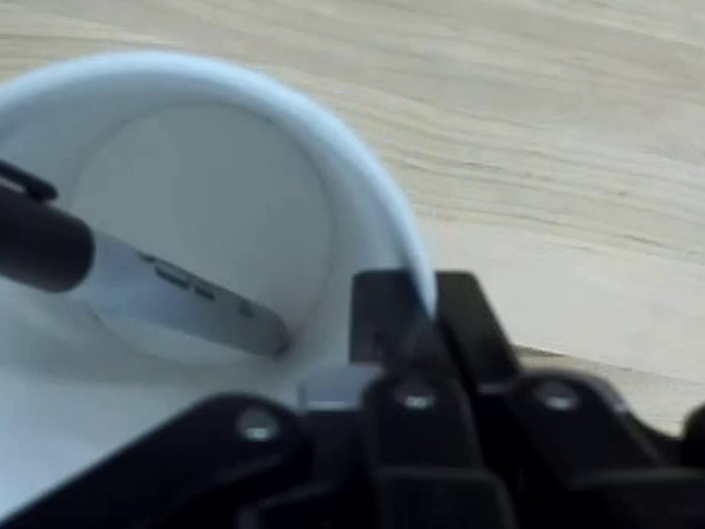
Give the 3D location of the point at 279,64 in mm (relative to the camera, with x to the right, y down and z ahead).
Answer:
(-27, -74, 417)

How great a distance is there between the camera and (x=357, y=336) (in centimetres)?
15.9

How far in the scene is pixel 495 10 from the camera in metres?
0.428

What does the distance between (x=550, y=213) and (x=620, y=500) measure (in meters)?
0.352

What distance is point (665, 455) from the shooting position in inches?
5.12

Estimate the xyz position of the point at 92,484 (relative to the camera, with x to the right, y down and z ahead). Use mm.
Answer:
(-25, 21, 108)

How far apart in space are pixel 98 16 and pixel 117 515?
0.325 meters

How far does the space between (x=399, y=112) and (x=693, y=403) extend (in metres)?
0.173

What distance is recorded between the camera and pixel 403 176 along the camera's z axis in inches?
17.18

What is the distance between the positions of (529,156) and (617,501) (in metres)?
0.347

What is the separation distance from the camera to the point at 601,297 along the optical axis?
1.523 ft

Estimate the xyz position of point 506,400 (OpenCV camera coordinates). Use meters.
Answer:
(0.017, 0.016, 0.134)

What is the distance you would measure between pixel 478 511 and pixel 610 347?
0.379 meters

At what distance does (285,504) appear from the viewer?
12.0 centimetres

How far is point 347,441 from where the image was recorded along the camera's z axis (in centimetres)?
12.9

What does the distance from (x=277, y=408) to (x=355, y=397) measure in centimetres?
1.5

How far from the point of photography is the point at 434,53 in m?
0.427

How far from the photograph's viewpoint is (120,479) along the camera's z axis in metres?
0.109
